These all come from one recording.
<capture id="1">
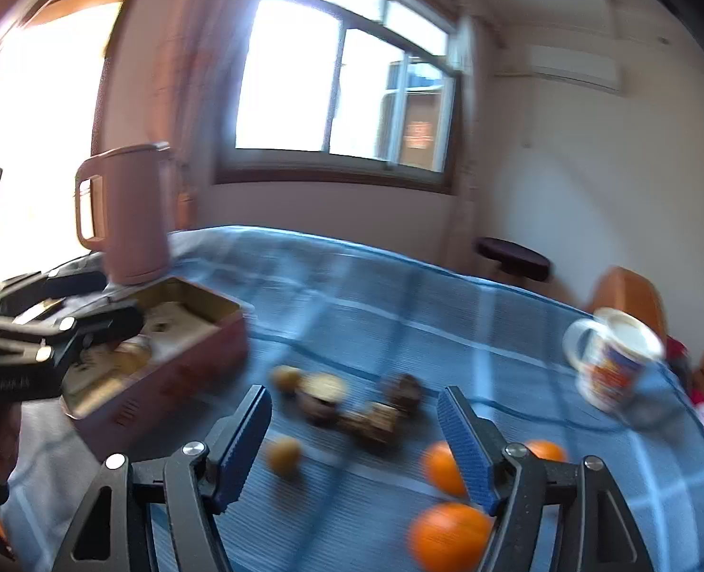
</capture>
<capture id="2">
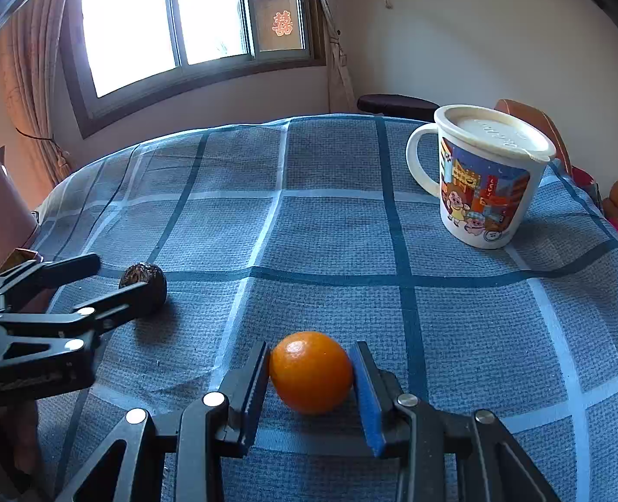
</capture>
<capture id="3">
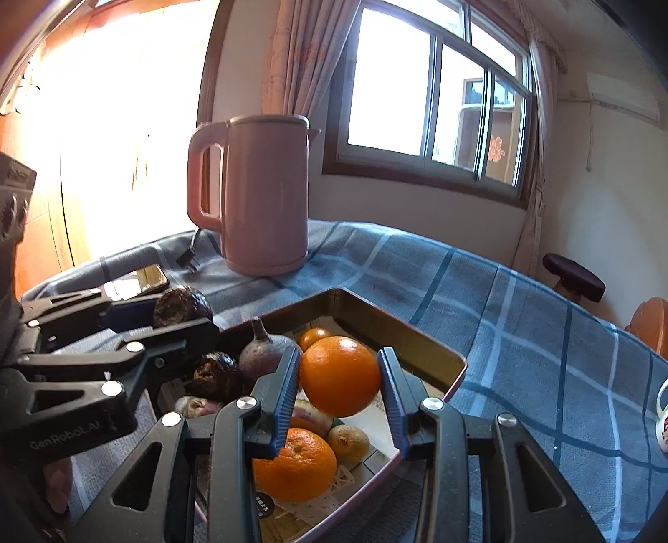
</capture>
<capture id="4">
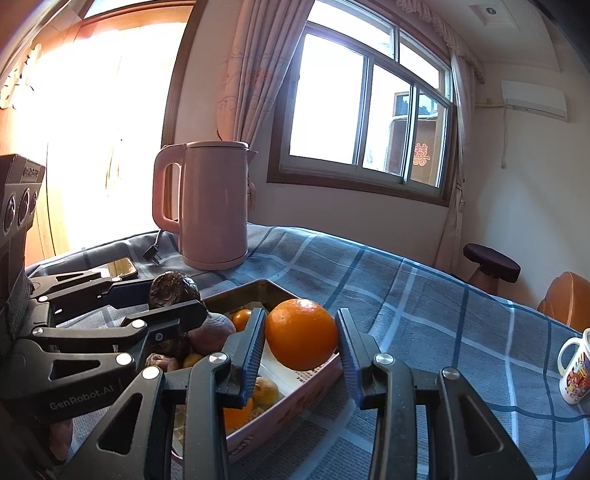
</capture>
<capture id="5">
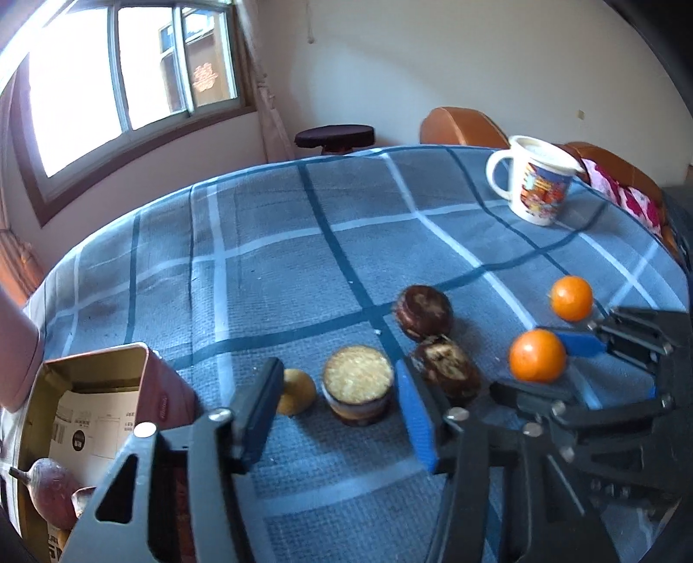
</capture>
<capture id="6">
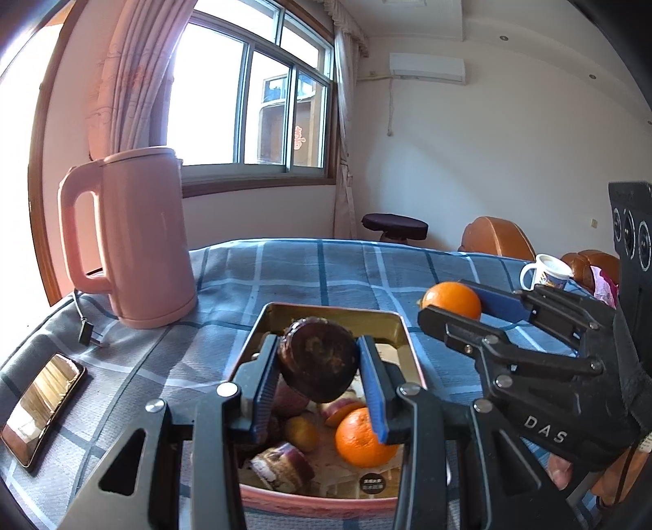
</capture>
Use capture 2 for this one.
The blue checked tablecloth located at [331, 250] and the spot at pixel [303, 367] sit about 4.3 in from each other.
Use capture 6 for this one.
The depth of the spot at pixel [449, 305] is 5.1 in.
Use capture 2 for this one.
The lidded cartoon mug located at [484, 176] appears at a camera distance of 5.6 in.
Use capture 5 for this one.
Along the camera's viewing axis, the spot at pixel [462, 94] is 60.4 in out.
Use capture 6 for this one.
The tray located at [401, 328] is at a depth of 9.7 in.
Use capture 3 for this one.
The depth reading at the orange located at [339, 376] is 3.9 in.
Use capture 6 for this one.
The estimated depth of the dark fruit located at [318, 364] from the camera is 4.0 in.
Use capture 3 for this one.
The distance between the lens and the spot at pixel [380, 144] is 46.0 in.
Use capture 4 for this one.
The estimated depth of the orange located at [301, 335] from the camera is 3.8 in.
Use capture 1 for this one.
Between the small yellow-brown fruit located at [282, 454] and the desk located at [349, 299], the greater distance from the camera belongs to the desk.
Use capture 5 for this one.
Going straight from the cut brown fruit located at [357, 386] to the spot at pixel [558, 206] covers 13.1 in.
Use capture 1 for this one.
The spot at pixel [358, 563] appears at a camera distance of 4.2 in.
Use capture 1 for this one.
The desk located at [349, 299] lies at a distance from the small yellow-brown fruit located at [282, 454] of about 9.4 in.
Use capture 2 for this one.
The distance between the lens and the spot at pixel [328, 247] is 7.7 in.
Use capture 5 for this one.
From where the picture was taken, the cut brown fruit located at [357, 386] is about 4.5 in away.
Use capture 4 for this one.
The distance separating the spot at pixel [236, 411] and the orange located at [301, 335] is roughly 3.9 in.
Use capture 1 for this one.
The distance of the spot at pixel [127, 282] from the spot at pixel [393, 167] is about 68.4 in.
